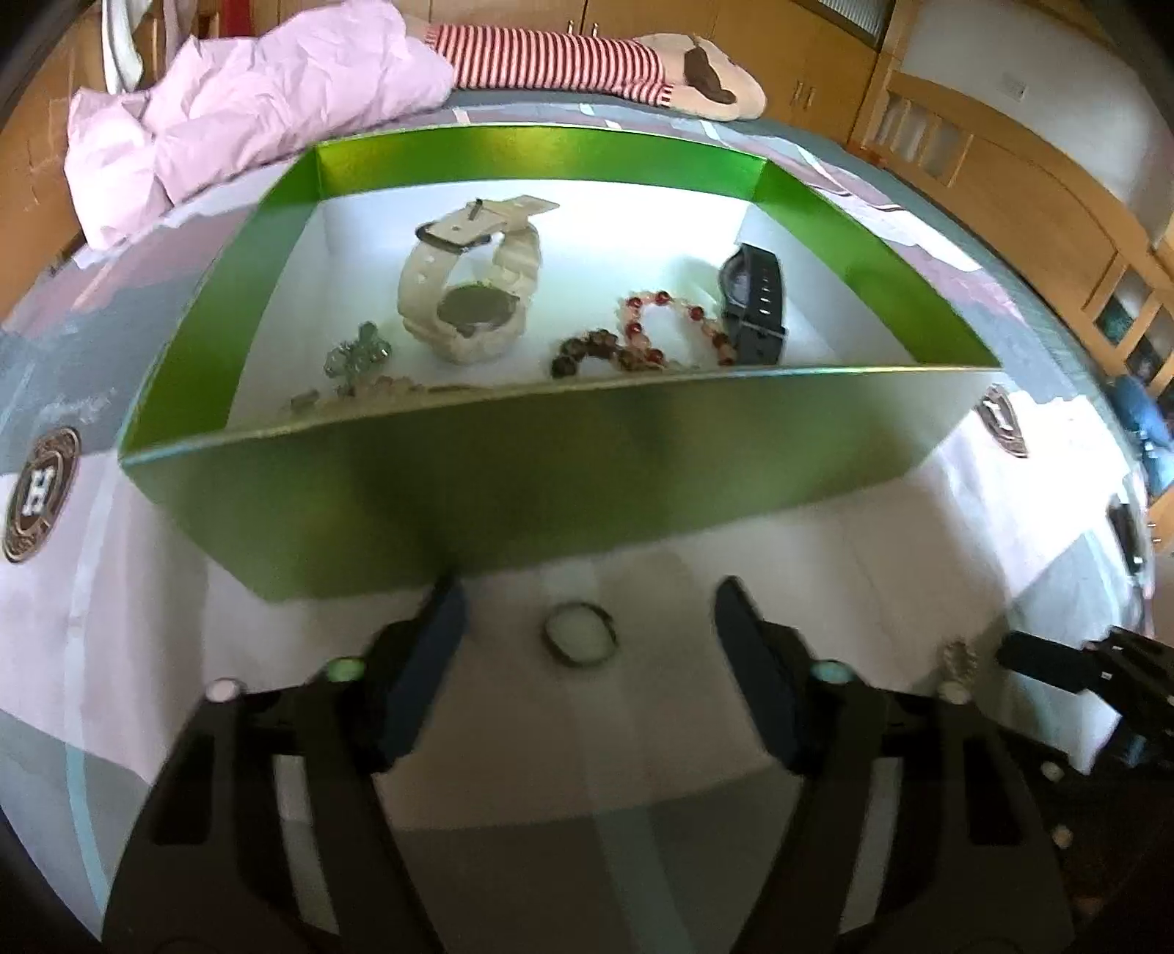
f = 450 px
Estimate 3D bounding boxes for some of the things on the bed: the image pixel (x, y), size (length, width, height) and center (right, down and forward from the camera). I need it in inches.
green box: [361, 500]; [12.1, 8.5, 2.8]; [0.1, -3.3, 6.4] in

